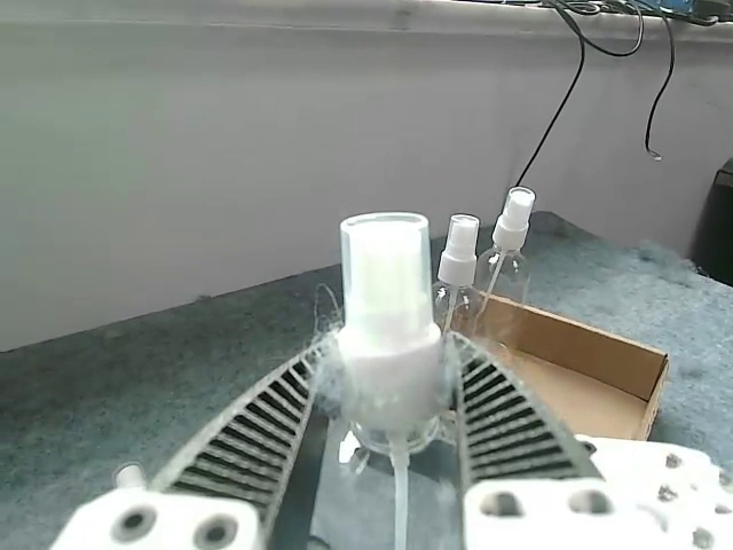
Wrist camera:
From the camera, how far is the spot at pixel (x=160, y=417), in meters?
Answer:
Roughly 0.359 meters
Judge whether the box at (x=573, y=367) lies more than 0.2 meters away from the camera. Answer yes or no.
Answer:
Yes
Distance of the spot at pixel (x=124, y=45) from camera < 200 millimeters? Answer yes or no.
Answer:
No
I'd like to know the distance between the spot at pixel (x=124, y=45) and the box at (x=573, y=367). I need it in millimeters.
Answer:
Roughly 422 millimeters
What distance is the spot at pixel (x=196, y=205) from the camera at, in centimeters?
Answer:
Roughly 46.2 centimeters
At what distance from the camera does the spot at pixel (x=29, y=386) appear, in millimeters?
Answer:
Roughly 381 millimeters
